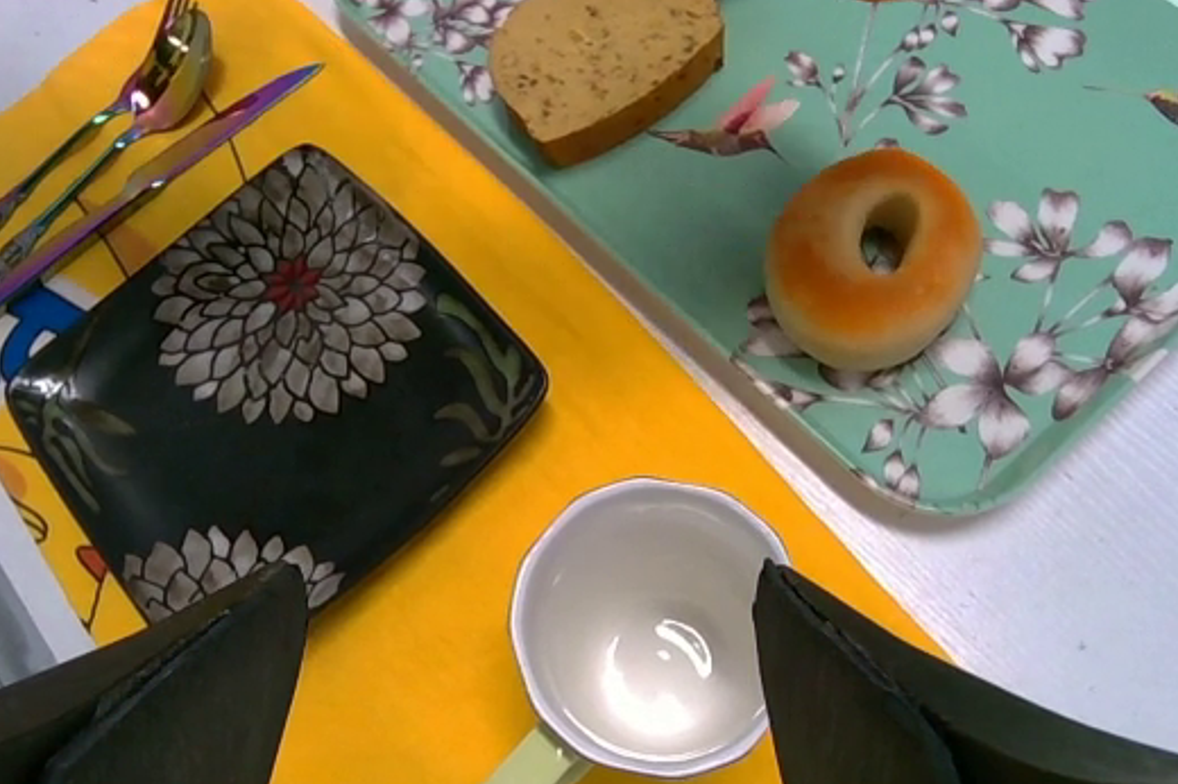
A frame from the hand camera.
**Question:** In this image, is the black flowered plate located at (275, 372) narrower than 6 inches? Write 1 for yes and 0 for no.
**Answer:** 0

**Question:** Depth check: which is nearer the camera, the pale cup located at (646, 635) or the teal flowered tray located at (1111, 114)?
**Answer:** pale cup

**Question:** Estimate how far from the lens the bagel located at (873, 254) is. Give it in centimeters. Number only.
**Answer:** 38.6

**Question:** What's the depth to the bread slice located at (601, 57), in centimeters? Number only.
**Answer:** 42.0

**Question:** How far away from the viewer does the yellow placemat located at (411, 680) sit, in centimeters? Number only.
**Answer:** 36.0

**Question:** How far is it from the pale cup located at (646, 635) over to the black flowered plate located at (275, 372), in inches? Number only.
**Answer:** 8.2

